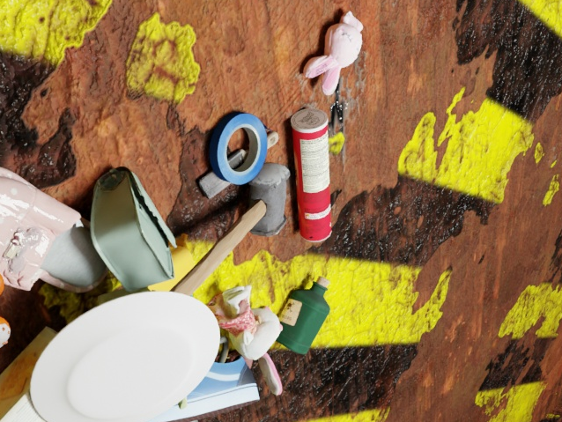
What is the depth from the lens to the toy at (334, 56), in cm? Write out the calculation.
Opposite edges: (350, 11), (306, 77)
Physical size parallel to the image plane: about 11.0 cm
Size in pixels = sqrt((350 - 306)^2 + (77 - 11)^2) = 79 px
Focal length: about 810 px
Depth = focal length * physical size / size in pixels = 810 * 11.0 / 79 = 112.8 cm
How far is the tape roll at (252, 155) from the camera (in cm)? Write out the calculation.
Opposite edges: (237, 112), (237, 184)
Physical size parallel to the image plane: about 9.6 cm
Size in pixels = 184 - 112 = 72 px
Depth = focal length * physical size / size in pixels = 810 * 9.6 / 72 = 108.0 cm
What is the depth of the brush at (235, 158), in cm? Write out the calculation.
Opposite edges: (202, 191), (277, 132)
Physical size parallel to the image plane: about 13.1 cm
Size in pixels = sqrt((277 - 202)^2 + (191 - 132)^2) = 95 px
Depth = focal length * physical size / size in pixels = 810 * 13.1 / 95 = 111.7 cm
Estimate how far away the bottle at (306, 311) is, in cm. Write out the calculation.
Opposite edges: (324, 277), (286, 347)
Physical size parallel to the image plane: about 13.5 cm
Size in pixels = sqrt((324 - 286)^2 + (347 - 277)^2) = 80 px
Depth = focal length * physical size / size in pixels = 810 * 13.5 / 80 = 136.7 cm
